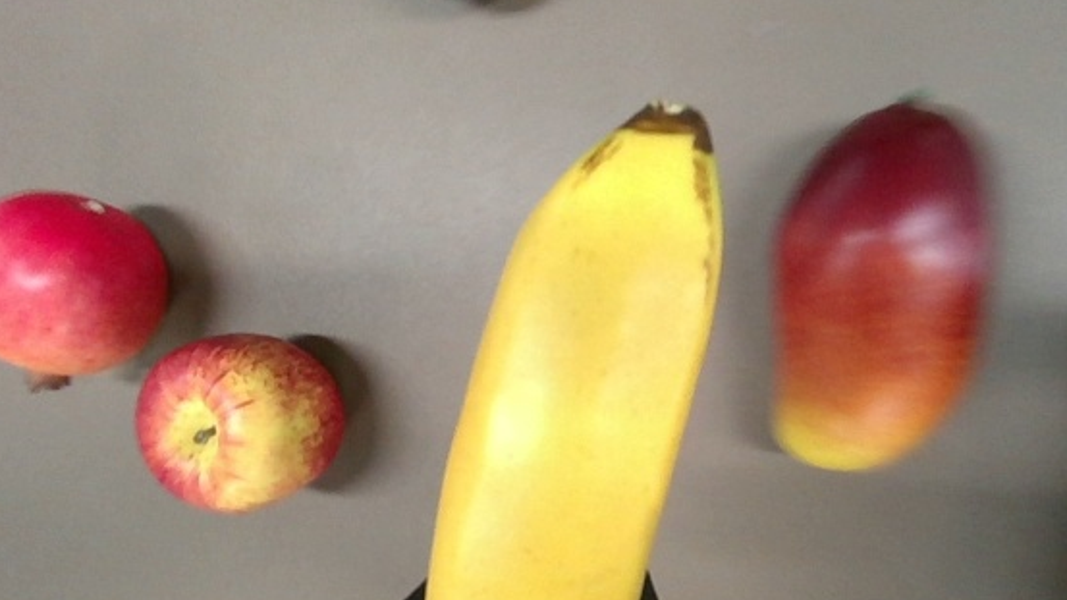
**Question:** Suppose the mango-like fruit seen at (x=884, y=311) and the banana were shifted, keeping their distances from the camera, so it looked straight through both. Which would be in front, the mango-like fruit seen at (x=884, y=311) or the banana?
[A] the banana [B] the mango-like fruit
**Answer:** A

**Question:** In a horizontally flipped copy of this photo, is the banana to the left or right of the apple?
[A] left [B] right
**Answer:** A

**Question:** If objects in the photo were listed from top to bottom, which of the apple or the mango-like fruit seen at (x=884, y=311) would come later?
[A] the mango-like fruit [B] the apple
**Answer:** B

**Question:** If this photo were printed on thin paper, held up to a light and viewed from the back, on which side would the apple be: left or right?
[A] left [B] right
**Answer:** B

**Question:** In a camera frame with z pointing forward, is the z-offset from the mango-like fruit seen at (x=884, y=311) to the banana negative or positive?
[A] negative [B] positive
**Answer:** A

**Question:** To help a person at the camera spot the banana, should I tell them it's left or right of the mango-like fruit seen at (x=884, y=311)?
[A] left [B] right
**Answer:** A

